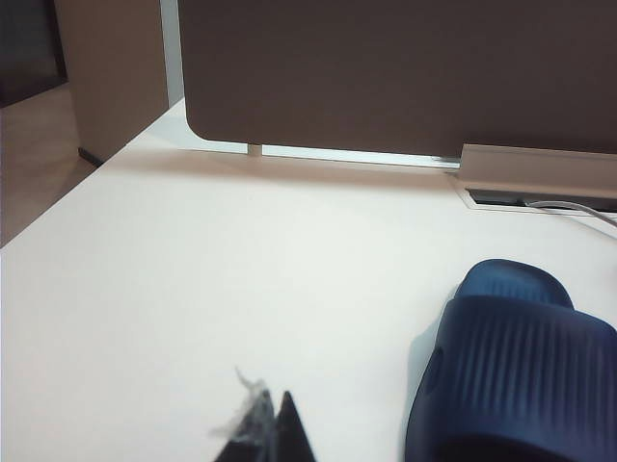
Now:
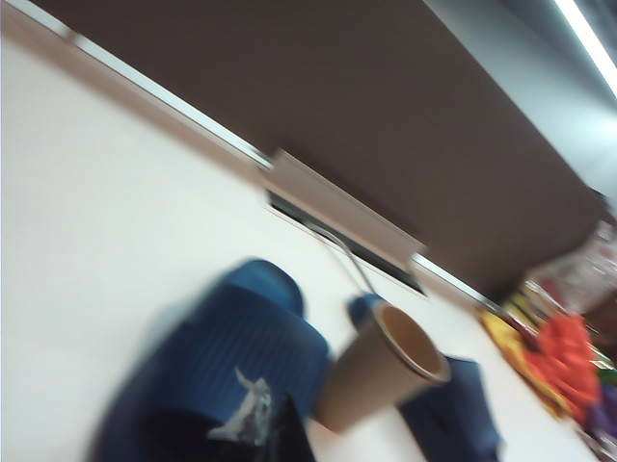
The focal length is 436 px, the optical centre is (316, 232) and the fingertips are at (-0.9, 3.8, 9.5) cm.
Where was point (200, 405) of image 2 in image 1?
[482, 425]
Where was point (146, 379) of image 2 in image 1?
[421, 411]
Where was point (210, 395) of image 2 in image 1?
[489, 413]
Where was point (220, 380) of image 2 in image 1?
[492, 395]
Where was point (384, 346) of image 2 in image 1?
out of view
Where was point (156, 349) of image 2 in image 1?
[420, 380]
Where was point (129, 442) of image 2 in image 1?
out of view
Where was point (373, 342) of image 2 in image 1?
out of view
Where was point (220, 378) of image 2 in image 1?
[491, 393]
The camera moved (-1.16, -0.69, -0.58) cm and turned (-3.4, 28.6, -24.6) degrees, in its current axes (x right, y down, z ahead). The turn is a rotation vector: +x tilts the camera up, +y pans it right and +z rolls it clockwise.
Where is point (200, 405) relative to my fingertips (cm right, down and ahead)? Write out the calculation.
Same point in image 1: (482, 425)
Lens distortion: small, but there's too little parallax to triangulate reliably
Depth by eye ≈ 23.5 cm
Right of the camera = (x - centre x) × depth / focal length = (200 - 316) × 23.5 / 436 = -6.3 cm
Down from the camera = (y - centre y) × depth / focal length = (405 - 232) × 23.5 / 436 = 9.3 cm
From the fingertips = (right, down, depth) - fingertips = (-6.3, 9.3, 23.5) - (-0.9, 3.8, 9.5) = (-5.4, 5.5, 14.0) cm
Between the fingers? no
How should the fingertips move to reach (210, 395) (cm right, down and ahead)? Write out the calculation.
Same point in image 1: (489, 413)
Lens distortion: small, but there's too little parallax to triangulate reliably
Depth by eye ≈ 24.1 cm
Right of the camera = (x - centre x) × depth / focal length = (210 - 316) × 24.1 / 436 = -5.9 cm
Down from the camera = (y - centre y) × depth / focal length = (395 - 232) × 24.1 / 436 = 9.0 cm
From the fingertips = (right, down, depth) - fingertips = (-5.9, 9.0, 24.1) - (-0.9, 3.8, 9.5) = (-5.0, 5.2, 14.6) cm
Between the fingers? no
